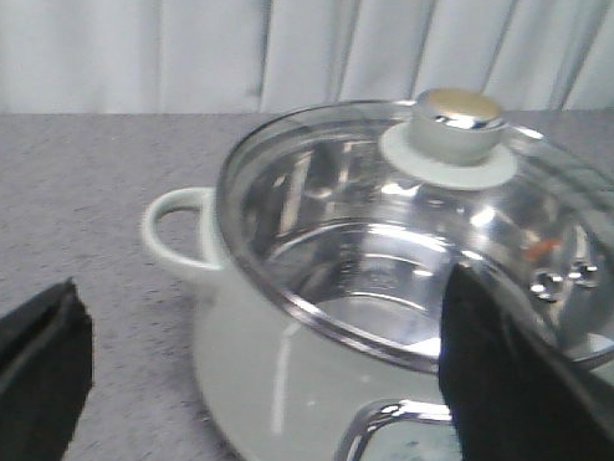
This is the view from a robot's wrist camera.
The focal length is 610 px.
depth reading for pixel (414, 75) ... 74 cm.
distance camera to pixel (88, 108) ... 65 cm.
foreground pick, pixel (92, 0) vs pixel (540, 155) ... Pixel (540, 155).
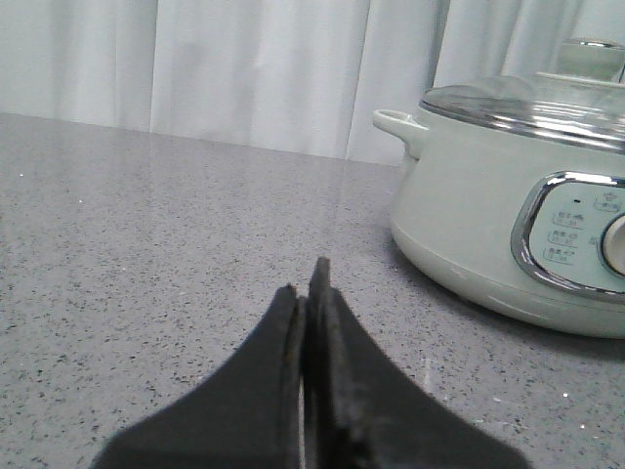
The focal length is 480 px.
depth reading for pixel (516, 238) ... 30 cm.
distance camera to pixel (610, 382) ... 29 cm.
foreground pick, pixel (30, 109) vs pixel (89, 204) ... Pixel (89, 204).
